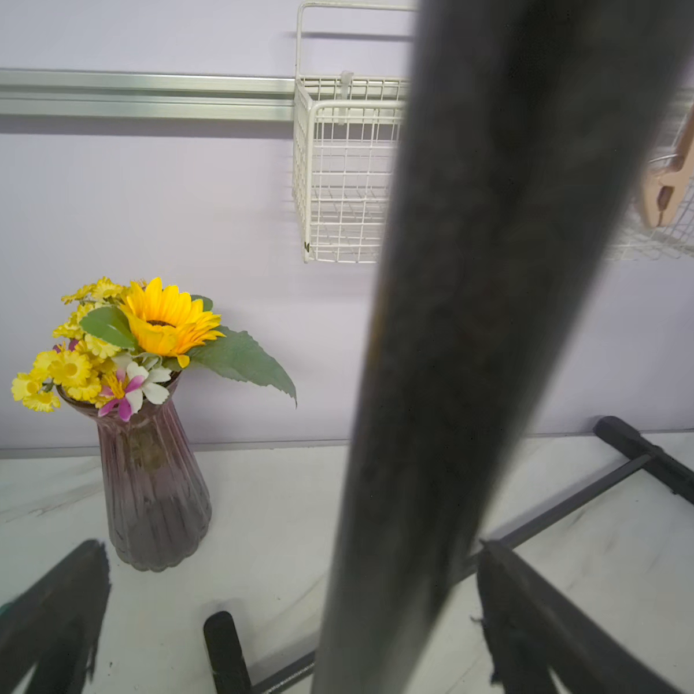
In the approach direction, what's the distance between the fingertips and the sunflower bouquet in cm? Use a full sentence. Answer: Counting only the direction the gripper points, the sunflower bouquet is ahead of the jaw tips by 16.1 centimetres.
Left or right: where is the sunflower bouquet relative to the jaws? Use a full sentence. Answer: Aligning the TCP with the sunflower bouquet requires a shift to the left.
